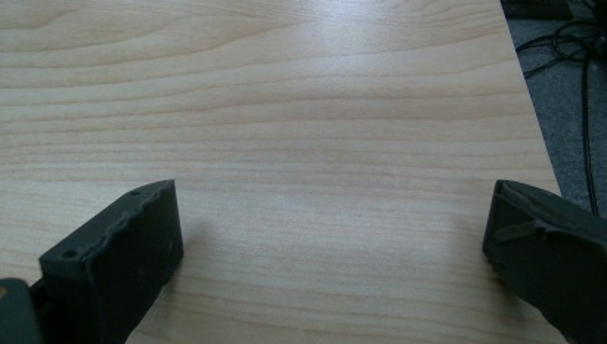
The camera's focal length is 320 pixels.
Do you think the point at x=309, y=251 or the point at x=24, y=118 is closer to the camera? point at x=309, y=251
Which is closer: the point at x=541, y=231, the point at x=173, y=105? point at x=541, y=231
Is distance camera to the point at x=244, y=37 smaller than 0.22 m? Yes
